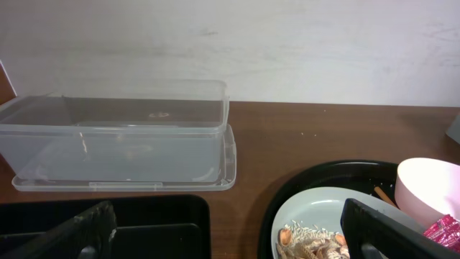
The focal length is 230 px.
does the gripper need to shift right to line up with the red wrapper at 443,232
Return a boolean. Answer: true
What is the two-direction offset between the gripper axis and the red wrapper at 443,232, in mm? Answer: Move 215 mm to the right and 124 mm down.
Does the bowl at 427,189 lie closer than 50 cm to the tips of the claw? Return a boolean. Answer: true
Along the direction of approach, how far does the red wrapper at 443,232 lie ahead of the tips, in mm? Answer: About 94 mm, forward only.
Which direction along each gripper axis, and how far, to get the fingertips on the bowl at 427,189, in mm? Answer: The hand-frame displacement from the fingertips to the bowl at 427,189 is 285 mm to the right, 152 mm down and 192 mm forward.
